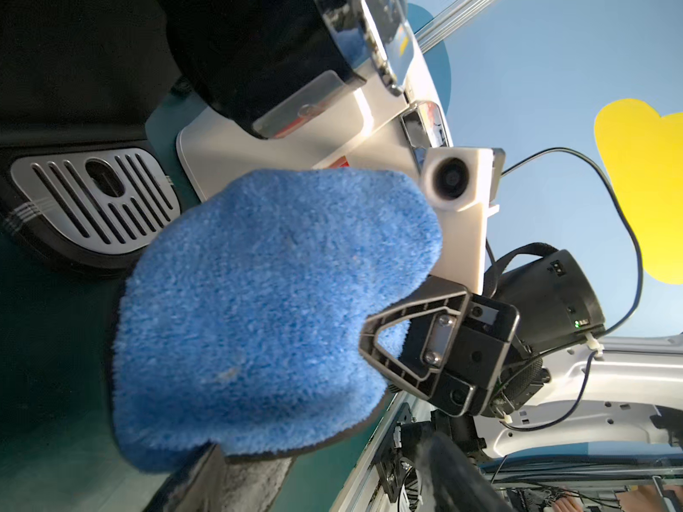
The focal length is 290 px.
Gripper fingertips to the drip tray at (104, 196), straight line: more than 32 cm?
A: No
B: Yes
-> A: No
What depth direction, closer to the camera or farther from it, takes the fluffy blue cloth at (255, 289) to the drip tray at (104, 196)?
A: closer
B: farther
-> B: farther
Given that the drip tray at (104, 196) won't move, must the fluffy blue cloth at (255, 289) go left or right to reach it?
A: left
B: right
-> A: left
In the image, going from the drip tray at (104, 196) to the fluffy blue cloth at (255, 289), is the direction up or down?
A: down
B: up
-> A: down
